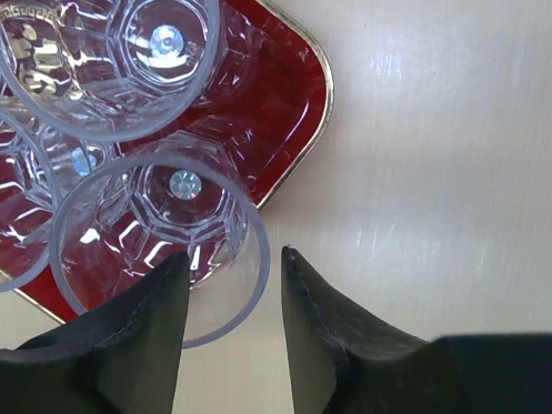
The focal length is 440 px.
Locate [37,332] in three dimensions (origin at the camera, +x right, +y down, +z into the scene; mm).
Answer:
(-125, 66, 222)

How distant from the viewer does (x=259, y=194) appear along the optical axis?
0.606 feet

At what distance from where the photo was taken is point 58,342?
7.2cm

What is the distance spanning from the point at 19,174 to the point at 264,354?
142 millimetres

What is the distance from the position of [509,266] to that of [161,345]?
0.541ft

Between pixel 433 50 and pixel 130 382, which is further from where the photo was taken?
pixel 433 50

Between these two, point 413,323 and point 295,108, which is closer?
point 295,108

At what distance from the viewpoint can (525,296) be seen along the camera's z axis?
20.5 centimetres

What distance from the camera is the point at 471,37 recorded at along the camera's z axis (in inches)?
6.87

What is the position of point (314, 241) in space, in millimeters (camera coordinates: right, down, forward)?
(17, 16, 201)

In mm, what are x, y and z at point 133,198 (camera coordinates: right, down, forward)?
(-57, -4, 174)

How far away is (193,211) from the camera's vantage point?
7.10 inches

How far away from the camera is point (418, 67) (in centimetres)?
17.8

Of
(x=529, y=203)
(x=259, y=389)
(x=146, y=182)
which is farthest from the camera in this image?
(x=259, y=389)

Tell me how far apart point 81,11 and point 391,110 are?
132 millimetres

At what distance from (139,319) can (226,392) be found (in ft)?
0.521

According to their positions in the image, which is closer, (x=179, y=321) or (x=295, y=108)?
(x=179, y=321)

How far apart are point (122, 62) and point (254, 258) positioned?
0.101 metres

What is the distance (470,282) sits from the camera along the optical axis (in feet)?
0.669

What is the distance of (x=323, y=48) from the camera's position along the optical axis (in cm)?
17.7

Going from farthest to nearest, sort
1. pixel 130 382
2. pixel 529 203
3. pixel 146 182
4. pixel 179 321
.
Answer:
1. pixel 529 203
2. pixel 146 182
3. pixel 179 321
4. pixel 130 382

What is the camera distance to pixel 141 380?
8.2 cm

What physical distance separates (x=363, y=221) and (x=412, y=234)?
22 millimetres
